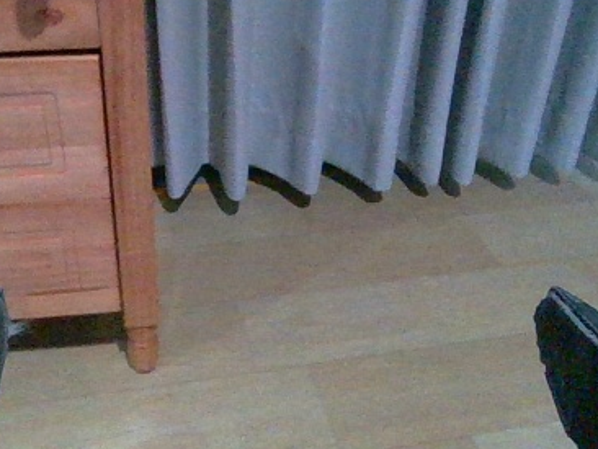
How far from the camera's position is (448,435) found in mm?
781

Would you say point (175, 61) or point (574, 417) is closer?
point (574, 417)

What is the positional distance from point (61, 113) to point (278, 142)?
16.43 inches

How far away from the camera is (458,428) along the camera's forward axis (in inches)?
31.07

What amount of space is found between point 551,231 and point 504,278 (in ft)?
0.493

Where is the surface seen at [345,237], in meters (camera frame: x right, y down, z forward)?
(0.070, 0.019, 1.043)

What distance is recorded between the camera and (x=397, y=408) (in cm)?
80.2

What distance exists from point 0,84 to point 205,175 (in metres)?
0.586

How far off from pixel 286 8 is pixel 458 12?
0.230 metres

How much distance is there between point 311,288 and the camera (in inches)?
37.76

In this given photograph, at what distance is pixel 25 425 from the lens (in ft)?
2.334

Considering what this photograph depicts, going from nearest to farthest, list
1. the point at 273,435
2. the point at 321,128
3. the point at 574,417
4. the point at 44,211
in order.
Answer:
the point at 574,417
the point at 44,211
the point at 273,435
the point at 321,128

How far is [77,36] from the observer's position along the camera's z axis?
1.712 feet

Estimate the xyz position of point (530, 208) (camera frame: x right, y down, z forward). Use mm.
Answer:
(381, -30, 1140)

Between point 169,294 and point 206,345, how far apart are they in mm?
107

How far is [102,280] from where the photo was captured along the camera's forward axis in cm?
66.5

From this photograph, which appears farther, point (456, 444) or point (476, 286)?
point (476, 286)

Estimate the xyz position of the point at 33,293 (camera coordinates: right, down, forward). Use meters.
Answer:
(-0.274, 0.072, 0.653)

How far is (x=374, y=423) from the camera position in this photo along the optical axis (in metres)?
0.780

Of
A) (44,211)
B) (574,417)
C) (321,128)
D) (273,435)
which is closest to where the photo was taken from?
(574,417)

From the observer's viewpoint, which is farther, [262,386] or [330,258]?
[330,258]

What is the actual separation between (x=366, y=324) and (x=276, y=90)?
342 millimetres

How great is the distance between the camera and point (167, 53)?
2.635 ft
